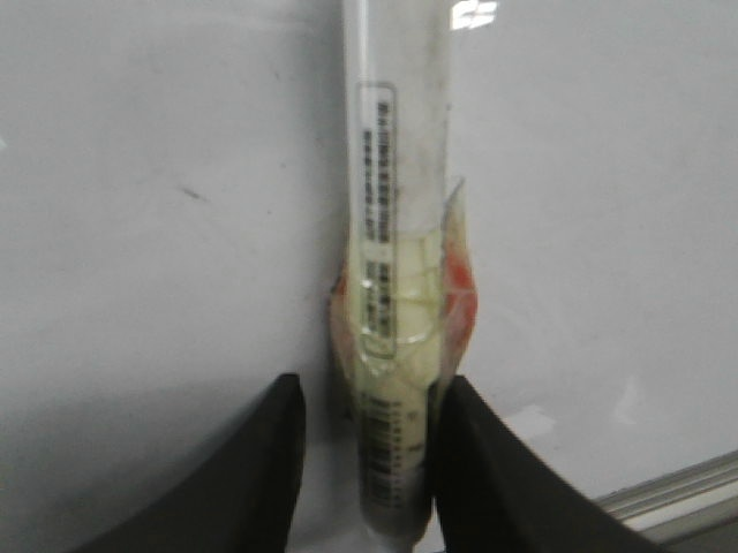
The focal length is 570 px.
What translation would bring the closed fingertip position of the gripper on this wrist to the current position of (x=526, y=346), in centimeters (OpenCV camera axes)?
(3.5, -1.2, 1.1)

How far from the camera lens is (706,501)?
0.15 m

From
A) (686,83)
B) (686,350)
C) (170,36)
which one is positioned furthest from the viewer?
(686,350)

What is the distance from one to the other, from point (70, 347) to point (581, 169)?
0.345 feet

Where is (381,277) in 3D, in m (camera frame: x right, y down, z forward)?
(0.002, 0.004, 0.086)

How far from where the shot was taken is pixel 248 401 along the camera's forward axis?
0.388ft

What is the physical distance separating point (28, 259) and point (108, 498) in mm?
52

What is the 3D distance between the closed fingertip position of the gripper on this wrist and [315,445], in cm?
1.6

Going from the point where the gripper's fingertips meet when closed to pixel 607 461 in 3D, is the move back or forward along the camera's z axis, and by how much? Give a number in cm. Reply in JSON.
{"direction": "forward", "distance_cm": 2.9}

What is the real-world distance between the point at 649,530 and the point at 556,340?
68 millimetres

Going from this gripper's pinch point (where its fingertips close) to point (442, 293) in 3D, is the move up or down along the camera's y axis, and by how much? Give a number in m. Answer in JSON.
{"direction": "up", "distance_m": 0.027}

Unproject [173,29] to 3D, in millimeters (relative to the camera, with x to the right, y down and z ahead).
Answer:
(-32, -37, 94)

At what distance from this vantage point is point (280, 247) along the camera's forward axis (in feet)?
0.36

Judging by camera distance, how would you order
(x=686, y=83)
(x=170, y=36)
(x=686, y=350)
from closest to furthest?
(x=170, y=36), (x=686, y=83), (x=686, y=350)

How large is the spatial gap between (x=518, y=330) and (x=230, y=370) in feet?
0.20

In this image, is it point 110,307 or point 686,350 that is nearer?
point 110,307

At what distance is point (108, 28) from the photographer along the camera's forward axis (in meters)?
0.09

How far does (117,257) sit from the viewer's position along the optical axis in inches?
4.09

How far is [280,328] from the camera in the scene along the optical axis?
11.5 centimetres

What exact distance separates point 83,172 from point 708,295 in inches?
5.31

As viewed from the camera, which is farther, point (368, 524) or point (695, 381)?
point (695, 381)

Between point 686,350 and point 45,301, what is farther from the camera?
point 686,350

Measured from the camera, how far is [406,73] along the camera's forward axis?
74 millimetres

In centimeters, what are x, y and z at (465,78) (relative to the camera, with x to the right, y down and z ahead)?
(1.8, -3.2, 10.5)

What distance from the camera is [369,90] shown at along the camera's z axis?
0.08 meters

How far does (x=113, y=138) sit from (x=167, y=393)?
0.05 m

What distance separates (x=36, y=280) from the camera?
0.337 ft
